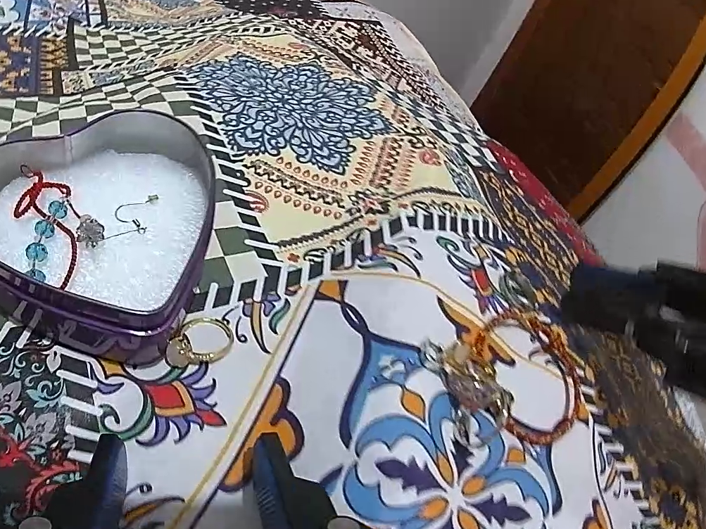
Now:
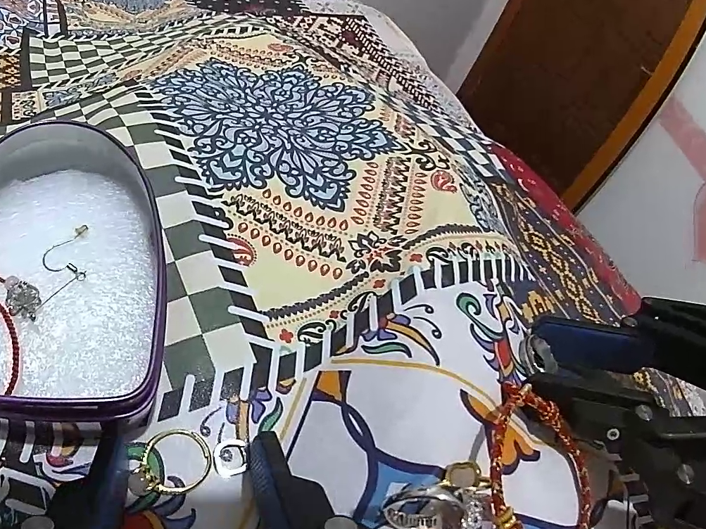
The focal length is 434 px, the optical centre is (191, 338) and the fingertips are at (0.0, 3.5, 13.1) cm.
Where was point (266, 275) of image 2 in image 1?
[277, 218]
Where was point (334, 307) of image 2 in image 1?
[334, 237]
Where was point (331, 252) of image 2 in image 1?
[332, 201]
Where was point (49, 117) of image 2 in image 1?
[98, 94]
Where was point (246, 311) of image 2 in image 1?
[259, 243]
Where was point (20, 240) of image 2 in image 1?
[102, 191]
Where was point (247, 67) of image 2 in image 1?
[269, 61]
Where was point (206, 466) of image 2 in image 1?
[228, 342]
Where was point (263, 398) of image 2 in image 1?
[273, 299]
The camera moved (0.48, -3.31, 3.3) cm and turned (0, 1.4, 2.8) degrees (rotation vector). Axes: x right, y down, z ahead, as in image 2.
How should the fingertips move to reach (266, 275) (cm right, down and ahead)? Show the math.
Match in image 1: (277, 218)
Lens distortion: too large to triangulate
Estimated depth ≈ 15.5 cm
Right of the camera = (x - centre x) · depth / focal length = (266 - 191) · 15.5 / 434 = 2.7 cm
Down from the camera = (y - centre y) · depth / focal length = (275 - 338) · 15.5 / 434 = -2.2 cm
From the fingertips = (right, down, depth) - fingertips = (2.7, -2.2, 15.5) - (0.0, 3.5, 13.1) = (2.7, -5.7, 2.4) cm
Would the fingertips close on that exact spot? no
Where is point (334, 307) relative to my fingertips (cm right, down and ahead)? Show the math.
Match in image 1: (334, 237)
Lens distortion: too large to triangulate
Estimated depth ≈ 14.5 cm
Right of the camera ≈ 5.0 cm
Down from the camera ≈ -1.1 cm
From the fingertips = (right, down, depth) - fingertips = (5.0, -1.1, 14.5) - (0.0, 3.5, 13.1) = (5.0, -4.6, 1.4) cm
Would the fingertips close on that exact spot? no
